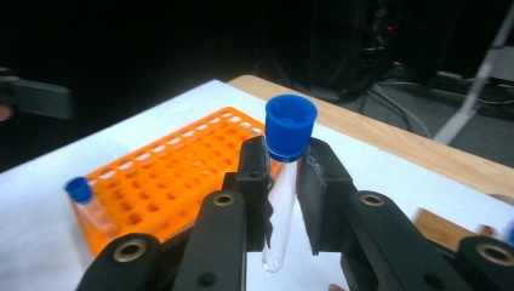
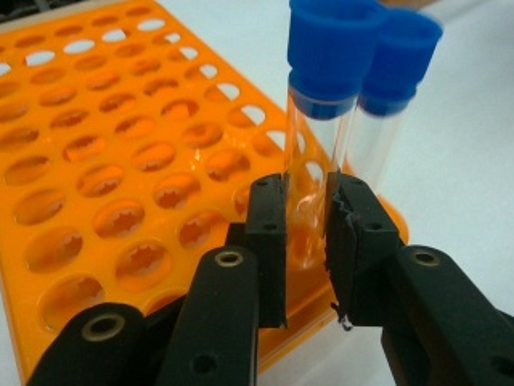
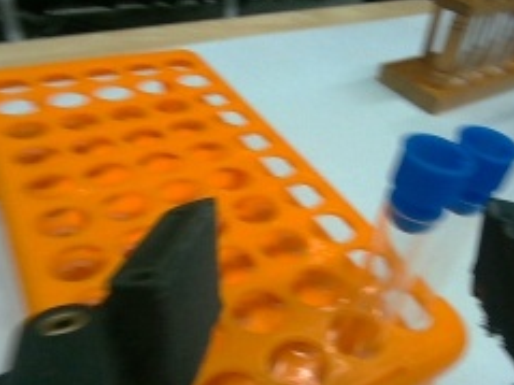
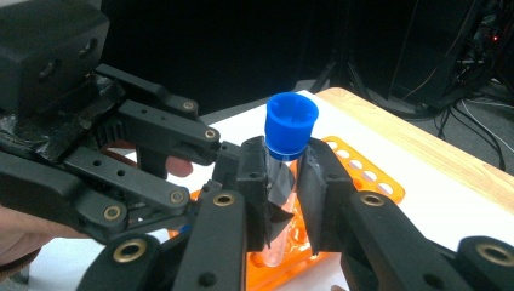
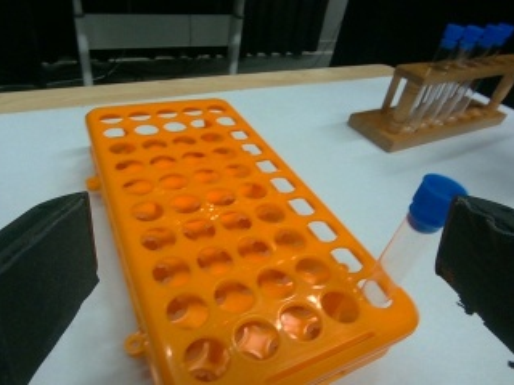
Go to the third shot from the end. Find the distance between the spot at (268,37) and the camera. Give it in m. 0.462 meters, roughly.
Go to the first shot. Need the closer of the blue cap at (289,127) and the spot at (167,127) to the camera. Closer: the blue cap at (289,127)
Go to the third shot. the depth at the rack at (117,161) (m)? I'd estimate 0.209 meters.
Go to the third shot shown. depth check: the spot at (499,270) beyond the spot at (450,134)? Nope.
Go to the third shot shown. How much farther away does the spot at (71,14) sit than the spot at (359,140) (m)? The gap is 1.745 meters.
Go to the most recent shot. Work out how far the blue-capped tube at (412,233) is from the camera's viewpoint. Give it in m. Its depth is about 0.147 meters.
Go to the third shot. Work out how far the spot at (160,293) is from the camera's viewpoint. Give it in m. Estimated at 0.072 meters.
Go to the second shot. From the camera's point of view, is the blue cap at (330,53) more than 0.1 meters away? Nope.
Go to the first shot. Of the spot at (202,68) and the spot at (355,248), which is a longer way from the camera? The spot at (202,68) sits farther back.
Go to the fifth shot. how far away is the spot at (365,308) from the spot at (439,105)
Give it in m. The distance is about 0.331 meters.
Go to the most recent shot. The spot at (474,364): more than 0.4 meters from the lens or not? Nope.
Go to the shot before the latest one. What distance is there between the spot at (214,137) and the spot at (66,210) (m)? Roughly 0.071 meters in a straight line.
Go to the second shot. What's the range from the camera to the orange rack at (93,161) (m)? 0.146 meters or so.
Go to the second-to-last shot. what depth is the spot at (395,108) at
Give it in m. Depth: 1.473 meters.
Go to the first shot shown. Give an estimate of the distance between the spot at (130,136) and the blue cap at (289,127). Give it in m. My estimate is 0.459 meters.
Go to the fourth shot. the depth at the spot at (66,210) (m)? Roughly 0.101 meters.
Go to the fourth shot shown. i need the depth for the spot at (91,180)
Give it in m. The spot at (91,180) sits about 0.114 meters away.
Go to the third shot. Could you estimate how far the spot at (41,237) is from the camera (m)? Its depth is about 0.171 meters.
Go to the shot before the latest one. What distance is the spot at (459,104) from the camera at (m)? The spot at (459,104) sits about 1.595 meters away.
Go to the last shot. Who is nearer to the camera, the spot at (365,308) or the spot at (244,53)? The spot at (365,308), I think.
